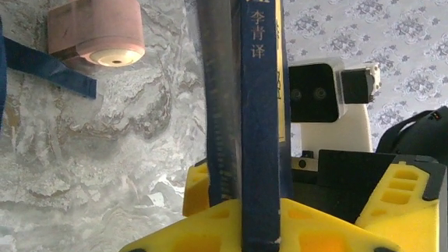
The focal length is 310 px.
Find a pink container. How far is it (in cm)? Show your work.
Position in the image: (96, 27)
Endpoints: (47, 19), (141, 19)
Span in the image = 141 - 47 = 94 px
Physical span ≈ 9.2 cm
Distance from the camera = focal length · physical span / span in the image = 310 · 9.2 / 94 = 30.3 cm
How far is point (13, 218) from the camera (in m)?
0.245
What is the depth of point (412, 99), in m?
0.614
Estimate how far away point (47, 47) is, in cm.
30.4
